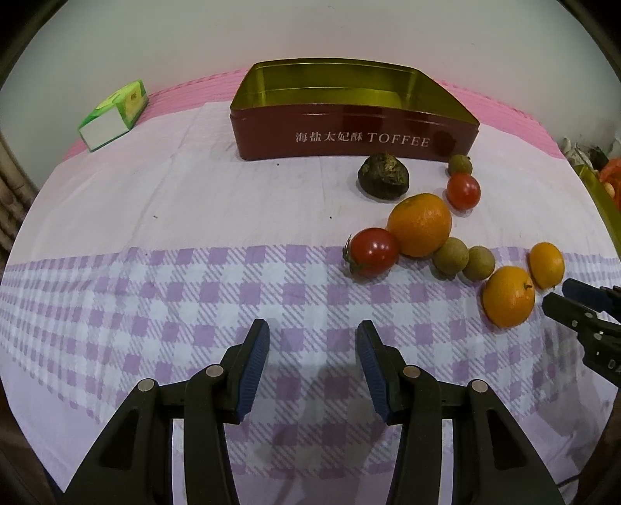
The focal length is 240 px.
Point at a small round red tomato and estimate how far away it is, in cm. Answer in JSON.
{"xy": [372, 251], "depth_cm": 12.5}
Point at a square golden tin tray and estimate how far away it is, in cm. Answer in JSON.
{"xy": [305, 106], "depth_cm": 15.3}
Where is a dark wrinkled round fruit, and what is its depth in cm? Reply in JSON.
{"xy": [382, 176], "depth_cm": 15.7}
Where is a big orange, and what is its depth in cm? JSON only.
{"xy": [421, 222], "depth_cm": 12.2}
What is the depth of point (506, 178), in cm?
19.9
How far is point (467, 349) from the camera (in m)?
0.12
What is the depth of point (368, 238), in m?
0.13
